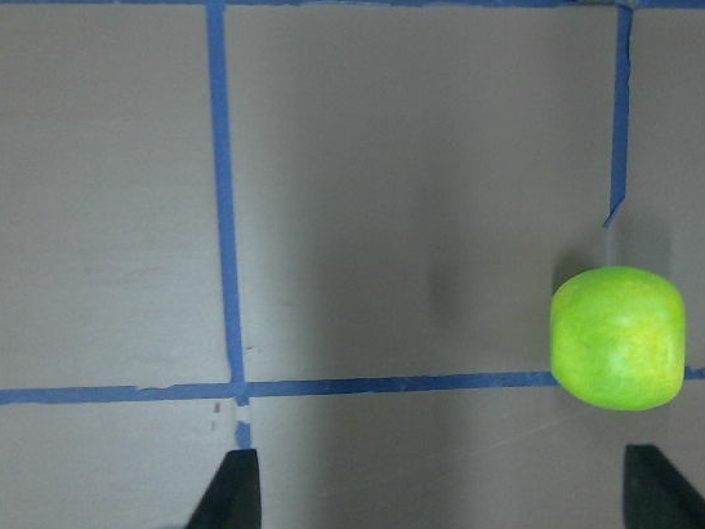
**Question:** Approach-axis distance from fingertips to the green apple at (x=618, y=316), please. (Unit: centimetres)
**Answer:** 16.2

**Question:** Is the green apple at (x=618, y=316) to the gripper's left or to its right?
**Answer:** right

